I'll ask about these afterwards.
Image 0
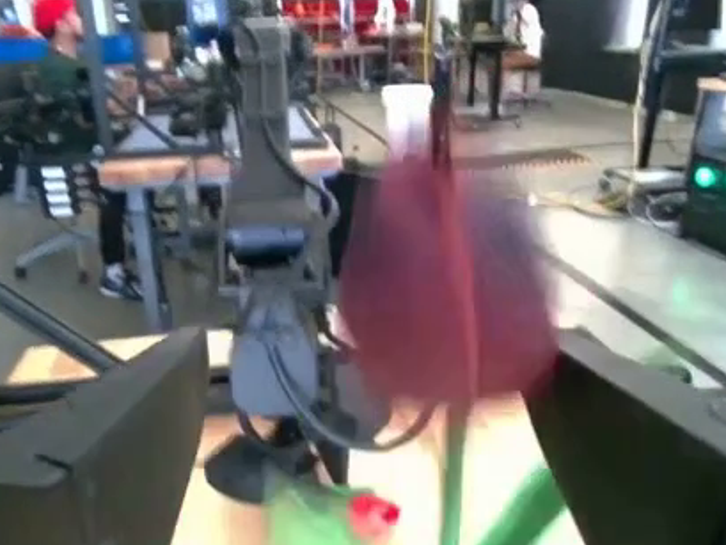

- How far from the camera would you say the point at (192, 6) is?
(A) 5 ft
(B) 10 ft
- (B)
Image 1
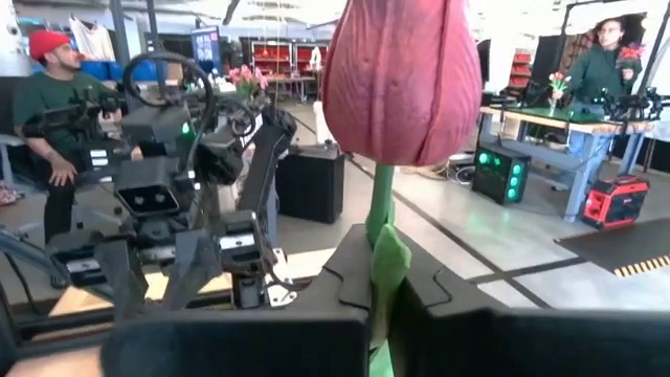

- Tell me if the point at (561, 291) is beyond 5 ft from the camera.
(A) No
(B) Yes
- (B)
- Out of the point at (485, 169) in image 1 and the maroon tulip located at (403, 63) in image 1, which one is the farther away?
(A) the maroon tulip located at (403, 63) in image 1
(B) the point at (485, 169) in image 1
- (B)
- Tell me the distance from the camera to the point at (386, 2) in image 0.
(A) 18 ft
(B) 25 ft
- (A)
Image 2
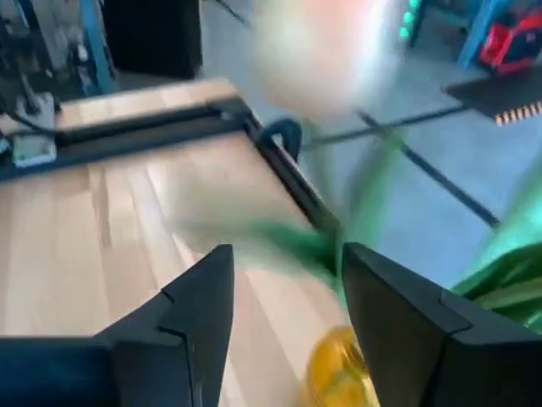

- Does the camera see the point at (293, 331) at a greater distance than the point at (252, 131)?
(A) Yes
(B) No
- (B)
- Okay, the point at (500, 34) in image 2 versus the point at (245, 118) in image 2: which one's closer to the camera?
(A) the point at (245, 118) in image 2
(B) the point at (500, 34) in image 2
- (A)
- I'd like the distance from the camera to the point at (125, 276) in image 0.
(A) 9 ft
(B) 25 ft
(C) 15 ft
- (A)
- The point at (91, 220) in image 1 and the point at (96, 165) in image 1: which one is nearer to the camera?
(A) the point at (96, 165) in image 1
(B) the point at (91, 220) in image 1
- (A)
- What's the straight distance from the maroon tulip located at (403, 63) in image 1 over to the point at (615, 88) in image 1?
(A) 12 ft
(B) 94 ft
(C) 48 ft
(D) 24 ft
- (A)
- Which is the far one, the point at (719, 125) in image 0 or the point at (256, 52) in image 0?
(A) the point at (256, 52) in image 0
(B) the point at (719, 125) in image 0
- (B)
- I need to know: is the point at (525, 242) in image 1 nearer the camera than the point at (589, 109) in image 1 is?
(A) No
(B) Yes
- (B)
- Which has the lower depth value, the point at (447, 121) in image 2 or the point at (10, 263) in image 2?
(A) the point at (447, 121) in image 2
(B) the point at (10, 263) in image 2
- (B)
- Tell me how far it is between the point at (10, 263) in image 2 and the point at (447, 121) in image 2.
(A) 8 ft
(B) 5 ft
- (A)
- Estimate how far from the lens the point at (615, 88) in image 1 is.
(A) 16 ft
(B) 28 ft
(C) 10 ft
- (C)
